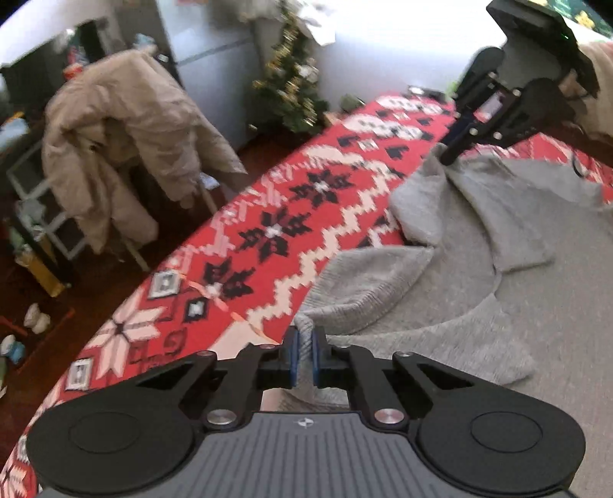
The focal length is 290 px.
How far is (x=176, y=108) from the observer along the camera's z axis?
0.63 m

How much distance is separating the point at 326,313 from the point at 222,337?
0.08 m

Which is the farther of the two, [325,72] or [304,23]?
[325,72]

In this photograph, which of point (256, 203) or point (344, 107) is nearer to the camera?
point (256, 203)

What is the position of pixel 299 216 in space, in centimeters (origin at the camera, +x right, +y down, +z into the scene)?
(-0.7, -5.1, 28.2)

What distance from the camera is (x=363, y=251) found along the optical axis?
207 millimetres

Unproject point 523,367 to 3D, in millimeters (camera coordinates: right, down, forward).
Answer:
(145, 68, 141)

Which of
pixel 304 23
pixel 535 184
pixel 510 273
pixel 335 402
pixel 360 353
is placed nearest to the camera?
pixel 360 353

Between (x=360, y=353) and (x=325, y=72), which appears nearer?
(x=360, y=353)

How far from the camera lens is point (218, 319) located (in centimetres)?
21.5

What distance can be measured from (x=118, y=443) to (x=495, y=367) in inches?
7.70

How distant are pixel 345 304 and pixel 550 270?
192 mm

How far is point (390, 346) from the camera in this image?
17.0 cm

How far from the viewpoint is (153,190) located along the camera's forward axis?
3.015ft

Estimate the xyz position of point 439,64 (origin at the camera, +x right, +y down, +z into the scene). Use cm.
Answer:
(54.6, -83.1, 85.7)

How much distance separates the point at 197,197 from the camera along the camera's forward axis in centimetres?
113.1

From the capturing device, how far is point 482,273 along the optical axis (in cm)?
19.5

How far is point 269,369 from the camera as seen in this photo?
96mm

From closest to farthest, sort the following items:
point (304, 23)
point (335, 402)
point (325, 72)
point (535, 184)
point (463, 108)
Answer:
1. point (335, 402)
2. point (463, 108)
3. point (535, 184)
4. point (304, 23)
5. point (325, 72)

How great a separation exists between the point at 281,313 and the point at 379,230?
11.6 centimetres

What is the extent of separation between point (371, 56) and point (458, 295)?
1.29m

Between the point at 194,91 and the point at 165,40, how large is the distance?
1.033 feet

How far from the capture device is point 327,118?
1185 millimetres
